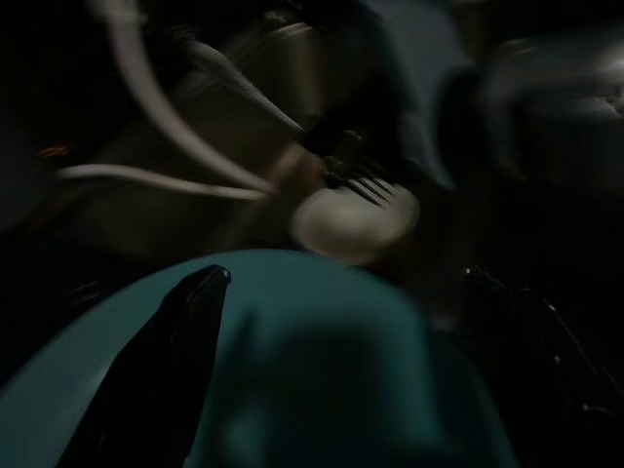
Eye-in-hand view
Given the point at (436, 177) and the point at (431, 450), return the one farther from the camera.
the point at (436, 177)
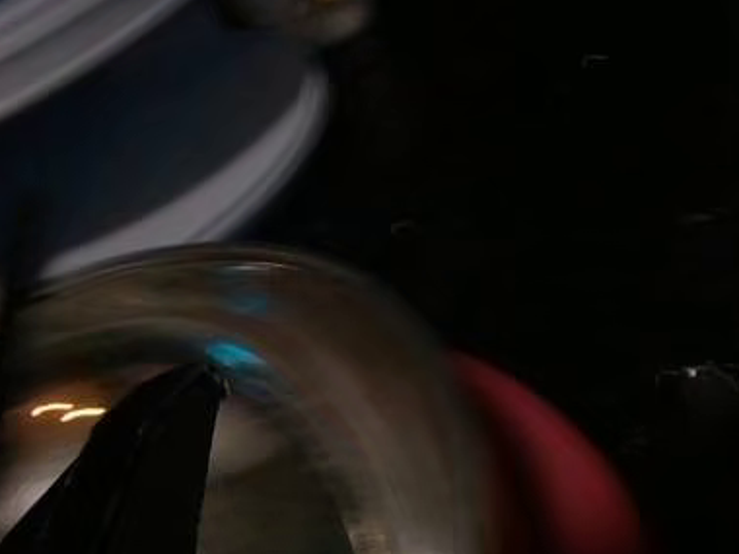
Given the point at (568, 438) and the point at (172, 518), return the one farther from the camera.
the point at (568, 438)
